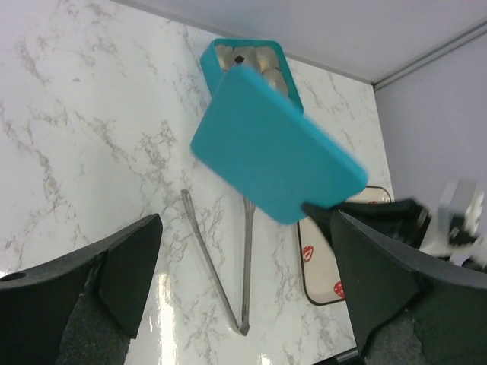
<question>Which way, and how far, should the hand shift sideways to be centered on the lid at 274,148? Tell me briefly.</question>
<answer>For the lid at 274,148: 1.2 inches right.</answer>
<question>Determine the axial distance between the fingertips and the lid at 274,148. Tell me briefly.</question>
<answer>6.3 inches ahead.</answer>
